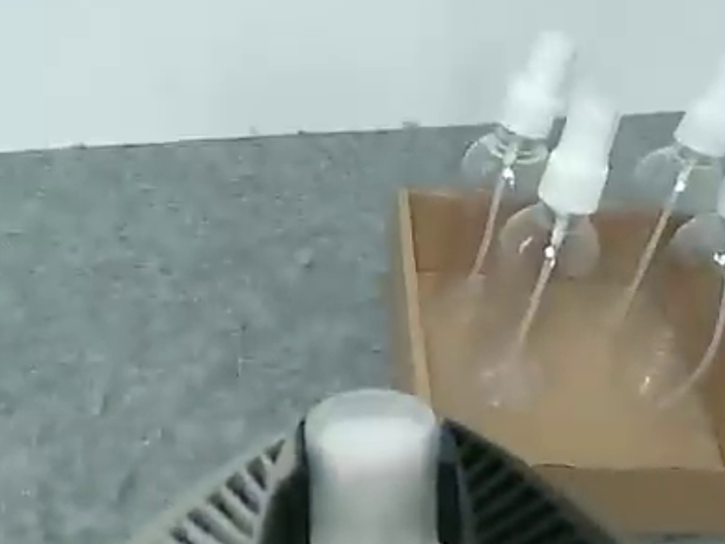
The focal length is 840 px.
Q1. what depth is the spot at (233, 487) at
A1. 11.0 centimeters.

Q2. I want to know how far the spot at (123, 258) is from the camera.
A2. 47.7 centimeters.

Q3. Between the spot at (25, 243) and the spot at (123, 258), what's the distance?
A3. 5.5 centimeters.

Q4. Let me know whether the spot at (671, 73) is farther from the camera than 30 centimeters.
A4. Yes.

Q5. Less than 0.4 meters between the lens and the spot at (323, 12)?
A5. No.

